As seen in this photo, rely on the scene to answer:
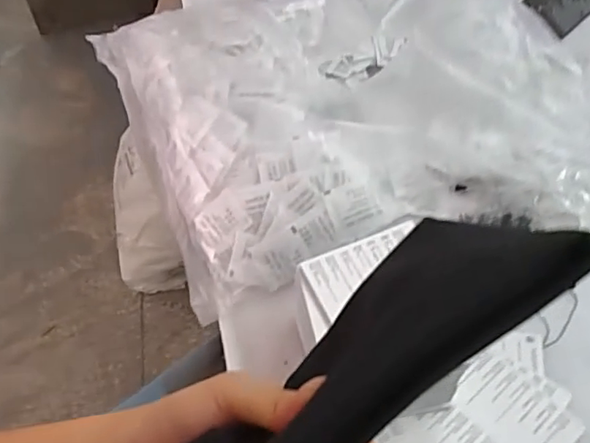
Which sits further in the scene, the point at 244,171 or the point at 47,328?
the point at 47,328

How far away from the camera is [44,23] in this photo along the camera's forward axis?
201.2 centimetres

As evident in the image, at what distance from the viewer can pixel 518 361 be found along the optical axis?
42.6 cm

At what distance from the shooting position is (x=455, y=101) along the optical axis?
52.4 centimetres

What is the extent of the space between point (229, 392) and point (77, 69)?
1.939 m

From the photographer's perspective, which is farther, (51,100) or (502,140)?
(51,100)

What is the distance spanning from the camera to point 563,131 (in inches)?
21.44

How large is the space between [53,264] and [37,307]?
120 millimetres

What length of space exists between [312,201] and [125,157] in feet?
3.035

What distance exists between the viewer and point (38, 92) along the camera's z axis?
79.47 inches

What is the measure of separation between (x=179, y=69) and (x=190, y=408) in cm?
39.2

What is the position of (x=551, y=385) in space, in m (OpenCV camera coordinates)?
(0.186, 0.119, 0.415)

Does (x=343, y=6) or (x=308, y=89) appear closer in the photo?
(x=308, y=89)

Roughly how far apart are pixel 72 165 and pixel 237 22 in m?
1.119

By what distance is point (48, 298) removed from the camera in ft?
4.398

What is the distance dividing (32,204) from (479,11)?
128.6 cm

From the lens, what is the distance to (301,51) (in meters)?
0.593

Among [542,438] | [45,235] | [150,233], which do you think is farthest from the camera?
[45,235]

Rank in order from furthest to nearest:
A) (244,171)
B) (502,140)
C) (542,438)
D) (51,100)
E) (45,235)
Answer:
(51,100) → (45,235) → (502,140) → (244,171) → (542,438)

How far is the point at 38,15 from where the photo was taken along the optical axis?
200.3cm

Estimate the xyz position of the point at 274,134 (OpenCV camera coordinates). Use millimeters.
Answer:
(-17, -73, 493)

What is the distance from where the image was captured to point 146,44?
1.997 feet

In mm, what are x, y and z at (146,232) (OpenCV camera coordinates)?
(-311, 24, 1218)
